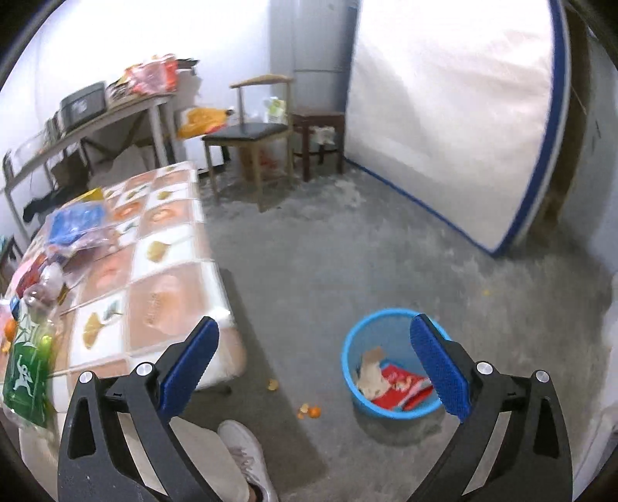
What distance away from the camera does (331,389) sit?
54.8cm

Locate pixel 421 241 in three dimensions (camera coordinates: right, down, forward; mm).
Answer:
(475, -50, 1012)

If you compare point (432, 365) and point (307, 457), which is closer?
point (432, 365)

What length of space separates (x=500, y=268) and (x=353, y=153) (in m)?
1.308

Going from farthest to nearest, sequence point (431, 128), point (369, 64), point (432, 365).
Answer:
1. point (369, 64)
2. point (431, 128)
3. point (432, 365)

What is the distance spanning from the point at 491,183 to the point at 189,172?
1174 mm

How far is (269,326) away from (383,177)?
1222 mm

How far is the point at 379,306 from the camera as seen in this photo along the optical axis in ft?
2.477

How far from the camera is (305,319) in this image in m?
0.726

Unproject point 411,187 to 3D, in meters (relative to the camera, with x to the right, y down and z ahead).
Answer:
(0.556, -0.388, 1.305)

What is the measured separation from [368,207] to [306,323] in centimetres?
76.7

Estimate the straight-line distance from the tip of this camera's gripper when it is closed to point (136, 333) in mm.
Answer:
186

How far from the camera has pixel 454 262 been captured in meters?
0.904

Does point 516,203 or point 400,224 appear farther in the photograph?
point 400,224

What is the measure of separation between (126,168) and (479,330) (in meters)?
2.058

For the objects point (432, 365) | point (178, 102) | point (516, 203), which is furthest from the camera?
point (178, 102)

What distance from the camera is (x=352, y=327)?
0.700m

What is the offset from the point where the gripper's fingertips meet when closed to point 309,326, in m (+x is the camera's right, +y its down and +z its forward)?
(-0.028, 0.189, 0.575)

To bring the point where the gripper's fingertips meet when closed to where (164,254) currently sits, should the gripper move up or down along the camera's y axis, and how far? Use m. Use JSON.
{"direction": "up", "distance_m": 0.035}

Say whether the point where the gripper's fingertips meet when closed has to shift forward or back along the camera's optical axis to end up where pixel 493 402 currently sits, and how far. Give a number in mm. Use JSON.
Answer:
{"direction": "back", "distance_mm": 84}

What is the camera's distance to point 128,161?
3.686 ft

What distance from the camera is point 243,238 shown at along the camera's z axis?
105.2cm

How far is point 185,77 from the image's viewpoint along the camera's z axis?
1.438 metres

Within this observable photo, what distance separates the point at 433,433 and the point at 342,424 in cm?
24.4

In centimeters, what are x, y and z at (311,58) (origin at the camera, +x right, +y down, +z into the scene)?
(-5.1, -146.1, 134.5)

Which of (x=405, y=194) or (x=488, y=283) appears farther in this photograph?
(x=405, y=194)

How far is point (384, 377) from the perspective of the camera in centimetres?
51.1
